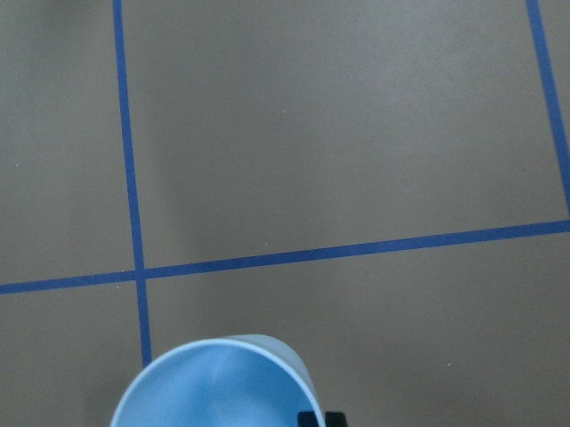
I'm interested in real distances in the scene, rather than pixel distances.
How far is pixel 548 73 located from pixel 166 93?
353mm

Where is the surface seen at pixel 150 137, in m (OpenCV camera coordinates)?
(-0.136, -0.076, 0.415)

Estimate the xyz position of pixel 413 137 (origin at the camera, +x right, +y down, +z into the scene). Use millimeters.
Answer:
(116, -67, 370)

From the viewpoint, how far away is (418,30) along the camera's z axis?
0.377 m

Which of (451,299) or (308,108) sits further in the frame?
(308,108)

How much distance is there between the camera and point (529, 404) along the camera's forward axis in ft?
1.098

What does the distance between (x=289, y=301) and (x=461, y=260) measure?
6.09 inches

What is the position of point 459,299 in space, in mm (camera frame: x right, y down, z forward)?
(149, 75, 351)

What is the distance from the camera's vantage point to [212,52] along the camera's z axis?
411mm

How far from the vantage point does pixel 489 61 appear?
0.364m

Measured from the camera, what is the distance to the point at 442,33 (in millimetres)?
373

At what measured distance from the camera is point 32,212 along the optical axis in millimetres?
431

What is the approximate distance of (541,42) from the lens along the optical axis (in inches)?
14.10

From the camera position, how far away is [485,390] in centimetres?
34.1

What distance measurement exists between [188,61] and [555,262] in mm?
384

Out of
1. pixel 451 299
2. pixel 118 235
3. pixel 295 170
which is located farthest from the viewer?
pixel 118 235

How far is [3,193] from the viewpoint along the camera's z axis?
0.439 metres

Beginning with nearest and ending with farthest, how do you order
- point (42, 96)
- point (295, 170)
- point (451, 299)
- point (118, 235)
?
point (451, 299), point (295, 170), point (118, 235), point (42, 96)

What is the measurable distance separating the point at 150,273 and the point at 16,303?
15.3 cm

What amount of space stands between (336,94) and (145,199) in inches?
8.36

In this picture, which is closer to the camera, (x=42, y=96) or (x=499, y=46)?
(x=499, y=46)

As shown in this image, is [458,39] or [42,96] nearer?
[458,39]

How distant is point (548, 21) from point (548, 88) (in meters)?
0.061
